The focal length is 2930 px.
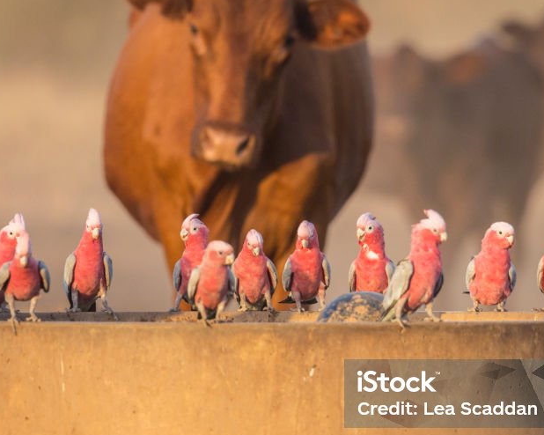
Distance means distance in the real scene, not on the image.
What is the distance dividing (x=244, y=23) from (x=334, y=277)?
25.2m

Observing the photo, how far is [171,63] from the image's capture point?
1405 centimetres

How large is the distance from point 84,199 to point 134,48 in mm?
42763

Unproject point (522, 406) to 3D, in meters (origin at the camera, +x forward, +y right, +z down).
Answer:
(7.74, 0.66, 0.50)

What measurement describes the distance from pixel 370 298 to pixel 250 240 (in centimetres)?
44

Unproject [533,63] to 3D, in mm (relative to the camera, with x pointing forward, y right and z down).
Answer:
(36123, 3226, -1892)

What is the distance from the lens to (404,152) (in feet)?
113

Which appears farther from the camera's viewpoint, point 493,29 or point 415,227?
point 493,29

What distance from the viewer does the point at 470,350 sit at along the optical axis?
7584 mm

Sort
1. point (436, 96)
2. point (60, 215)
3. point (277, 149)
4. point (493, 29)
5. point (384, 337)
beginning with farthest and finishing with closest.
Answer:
point (493, 29), point (60, 215), point (436, 96), point (277, 149), point (384, 337)

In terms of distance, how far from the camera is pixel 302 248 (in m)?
9.32

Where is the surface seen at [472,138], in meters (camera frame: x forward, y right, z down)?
(34.54, 2.36, -0.93)

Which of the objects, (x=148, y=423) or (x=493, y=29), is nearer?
(x=148, y=423)

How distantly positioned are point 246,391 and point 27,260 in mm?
968

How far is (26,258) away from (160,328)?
0.77m

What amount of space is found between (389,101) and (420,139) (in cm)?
68

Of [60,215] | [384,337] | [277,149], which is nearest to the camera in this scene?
[384,337]

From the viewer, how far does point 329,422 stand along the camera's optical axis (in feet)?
24.5

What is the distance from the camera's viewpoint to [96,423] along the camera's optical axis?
7.52m

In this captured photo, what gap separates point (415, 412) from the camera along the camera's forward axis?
7.60 meters

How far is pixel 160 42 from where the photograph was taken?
14563 millimetres

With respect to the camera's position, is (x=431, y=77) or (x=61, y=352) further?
(x=431, y=77)

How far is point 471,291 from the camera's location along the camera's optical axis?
8.91 meters
